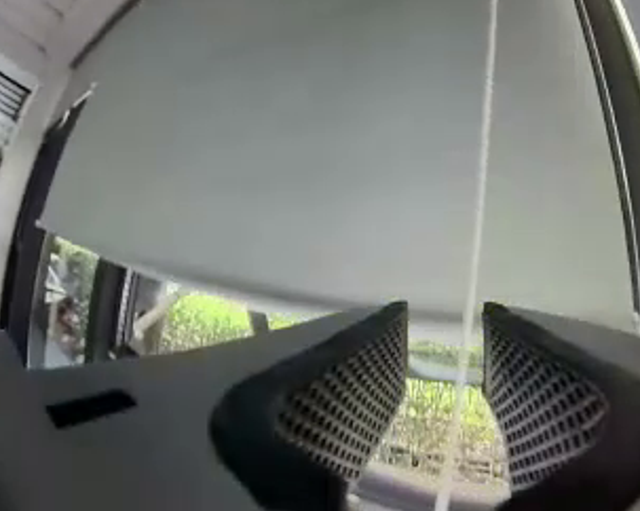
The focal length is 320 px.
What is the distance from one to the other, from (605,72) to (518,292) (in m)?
0.222

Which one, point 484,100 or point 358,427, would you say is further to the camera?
point 484,100

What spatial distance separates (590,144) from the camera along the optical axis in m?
0.200

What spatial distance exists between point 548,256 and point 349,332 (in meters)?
0.214

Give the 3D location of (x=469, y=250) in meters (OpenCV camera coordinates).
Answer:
(0.127, 0.001, 0.263)

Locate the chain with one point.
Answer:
[488,91]

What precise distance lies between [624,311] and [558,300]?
2.12 inches

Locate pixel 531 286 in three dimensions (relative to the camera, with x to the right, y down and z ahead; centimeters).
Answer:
(16.6, 3.6, 23.0)

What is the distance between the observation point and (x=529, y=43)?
234mm

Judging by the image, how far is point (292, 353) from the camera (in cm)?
8.5

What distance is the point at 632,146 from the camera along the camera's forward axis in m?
0.163

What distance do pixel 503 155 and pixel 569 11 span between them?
203 mm

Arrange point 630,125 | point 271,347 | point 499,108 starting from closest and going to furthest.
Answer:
point 271,347 < point 630,125 < point 499,108

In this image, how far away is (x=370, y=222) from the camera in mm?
326

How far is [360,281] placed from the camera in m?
0.328

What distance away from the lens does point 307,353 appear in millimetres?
85

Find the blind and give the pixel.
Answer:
[320, 91]

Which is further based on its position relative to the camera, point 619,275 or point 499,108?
point 499,108

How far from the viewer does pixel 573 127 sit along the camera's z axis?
8.24 inches
